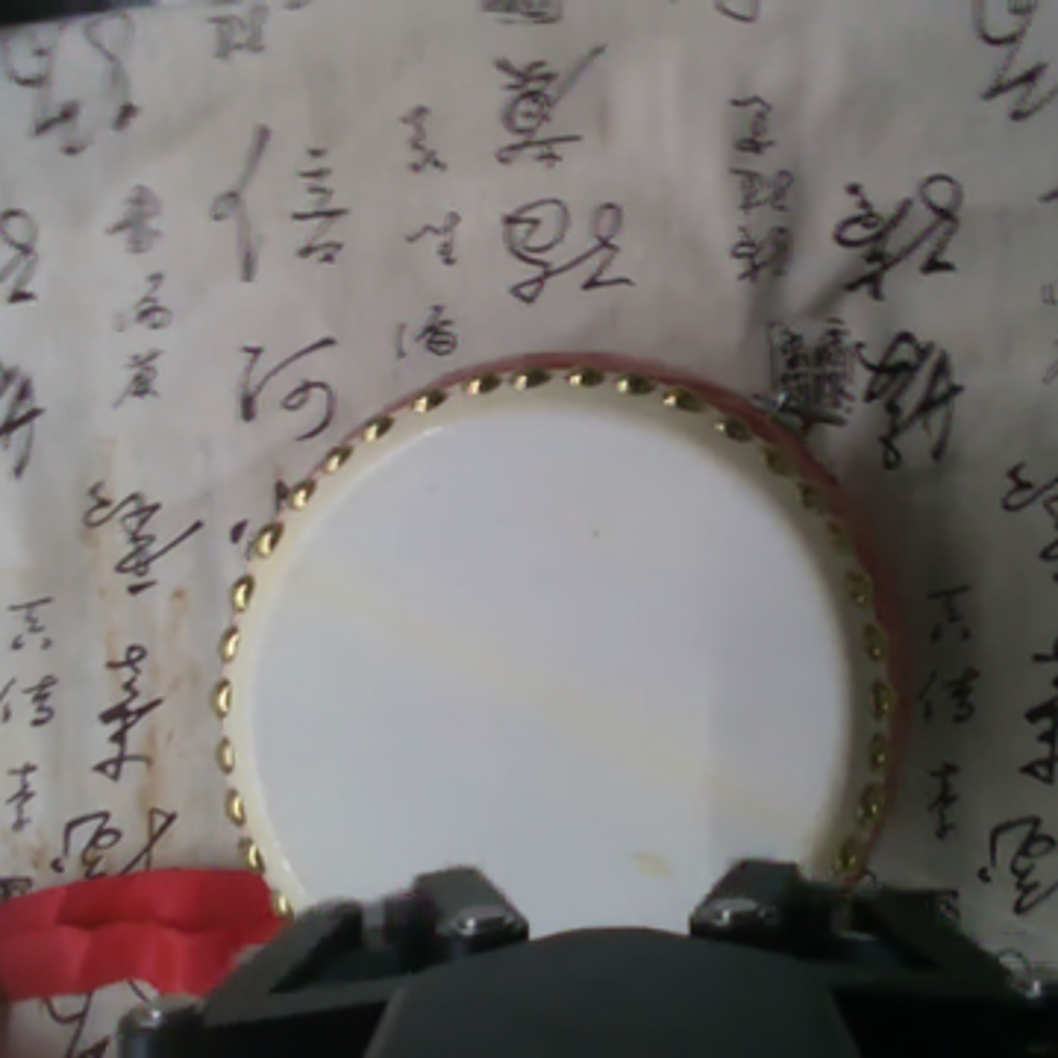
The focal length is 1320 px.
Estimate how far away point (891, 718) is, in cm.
31.6
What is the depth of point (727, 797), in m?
0.307
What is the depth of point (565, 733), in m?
0.310
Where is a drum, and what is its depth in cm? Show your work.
Position in the image: (553, 692)
Edge pixels: (220, 652), (887, 637)
Span in pixels = √((887 - 220)² + (652 - 637)²) = 667 px
Physical span ≈ 16.1 cm
Depth = focal length · physical span / span in pixels = 1320 · 16.1 / 667 = 31.9 cm
